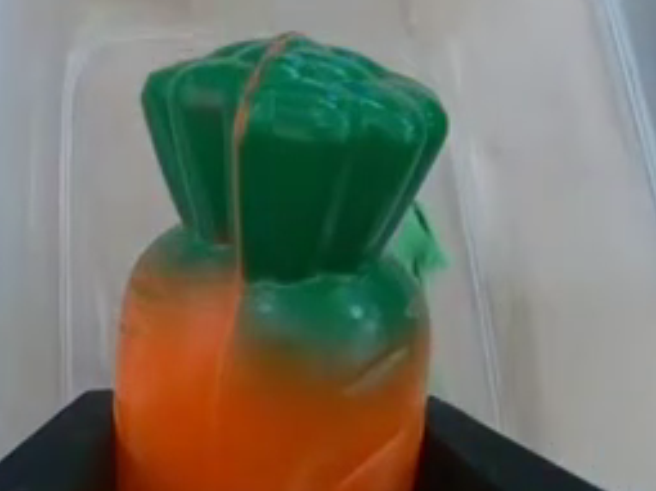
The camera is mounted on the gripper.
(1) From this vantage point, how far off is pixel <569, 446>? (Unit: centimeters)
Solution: 16.5 centimeters
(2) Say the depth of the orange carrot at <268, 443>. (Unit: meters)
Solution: 0.077 meters
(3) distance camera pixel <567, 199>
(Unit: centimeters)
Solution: 18.5 centimeters
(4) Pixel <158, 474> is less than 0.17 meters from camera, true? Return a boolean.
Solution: True
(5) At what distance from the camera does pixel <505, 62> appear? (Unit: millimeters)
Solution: 193 millimeters
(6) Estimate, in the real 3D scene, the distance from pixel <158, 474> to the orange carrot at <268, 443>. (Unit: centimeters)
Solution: 1.3 centimeters
